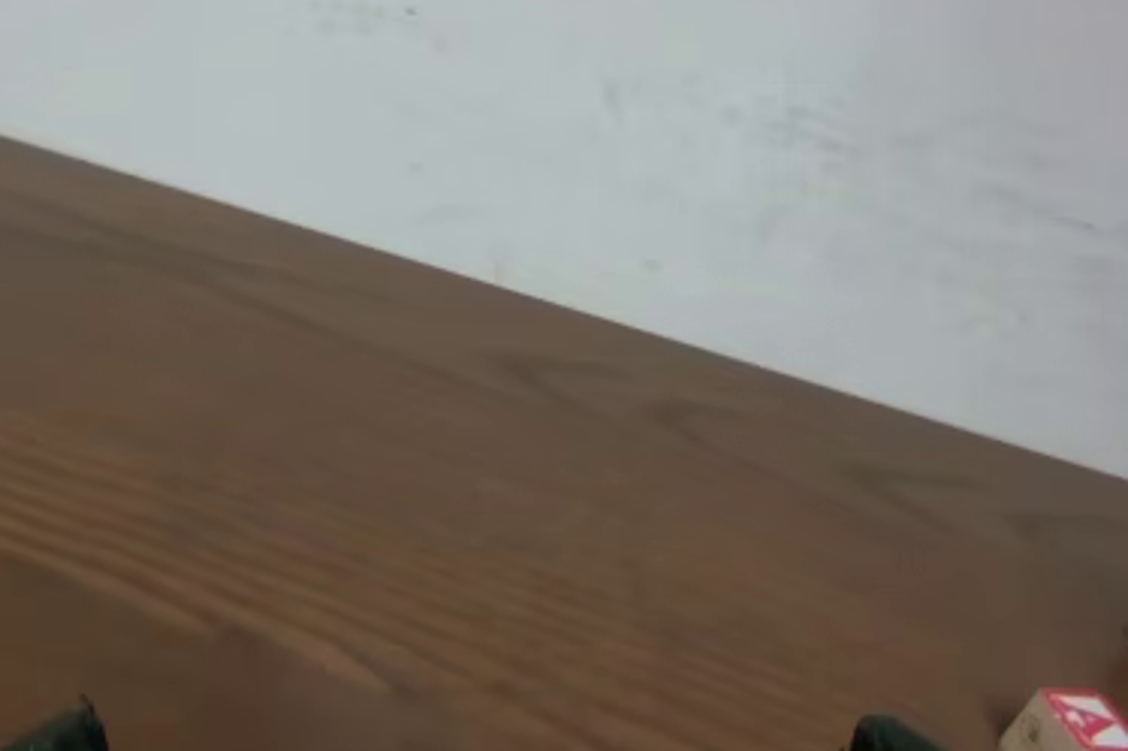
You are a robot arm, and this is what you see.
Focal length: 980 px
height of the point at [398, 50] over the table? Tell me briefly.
Its height is 12.0cm.

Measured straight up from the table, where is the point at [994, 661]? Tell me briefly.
Its height is 0.0cm.

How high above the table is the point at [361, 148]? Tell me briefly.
Its height is 6.0cm.

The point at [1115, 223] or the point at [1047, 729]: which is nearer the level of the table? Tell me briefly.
The point at [1047, 729] is lower.

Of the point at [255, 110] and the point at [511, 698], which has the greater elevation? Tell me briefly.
The point at [255, 110] is higher.

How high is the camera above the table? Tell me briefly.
The camera is at 24.3cm.

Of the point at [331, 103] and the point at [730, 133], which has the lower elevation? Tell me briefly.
It's the point at [331, 103].

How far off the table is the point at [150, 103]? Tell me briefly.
Its height is 4.9cm.

